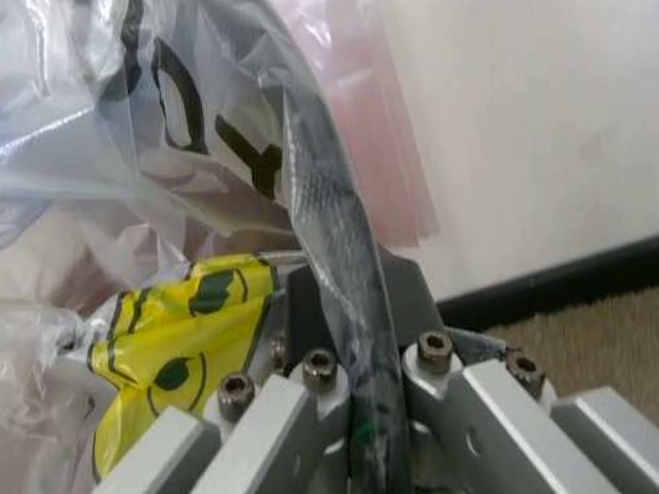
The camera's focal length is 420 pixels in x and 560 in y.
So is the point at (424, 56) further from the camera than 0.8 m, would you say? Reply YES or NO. NO.
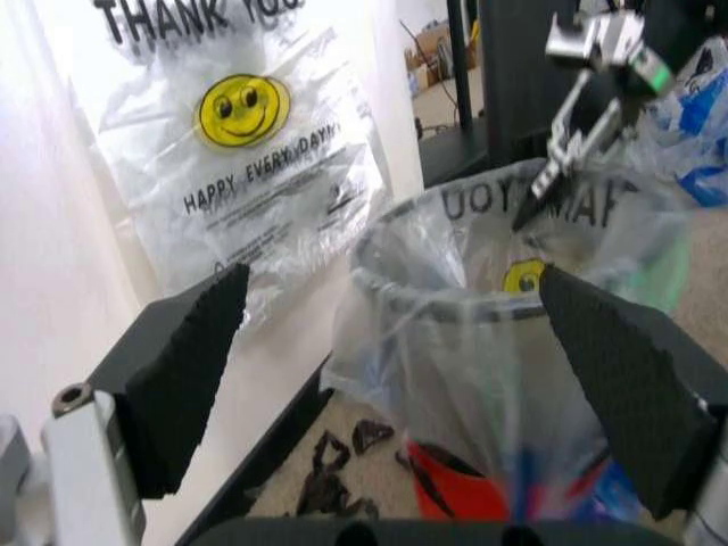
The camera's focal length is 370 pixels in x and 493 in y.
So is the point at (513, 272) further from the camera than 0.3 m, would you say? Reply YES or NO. YES.
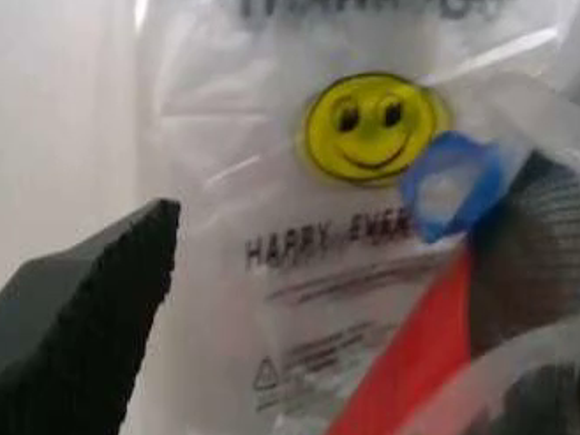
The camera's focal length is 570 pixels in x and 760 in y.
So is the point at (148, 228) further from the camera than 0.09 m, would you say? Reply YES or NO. YES.
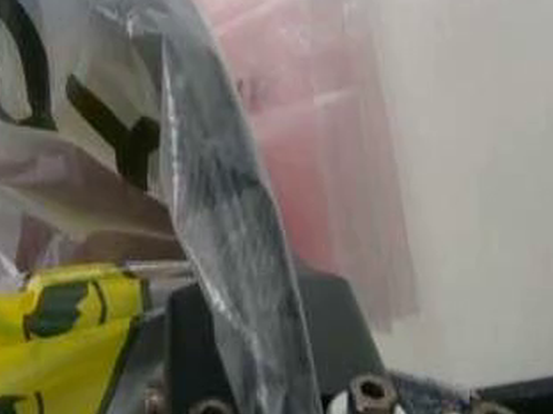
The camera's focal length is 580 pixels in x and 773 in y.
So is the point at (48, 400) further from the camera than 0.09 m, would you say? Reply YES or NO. YES.
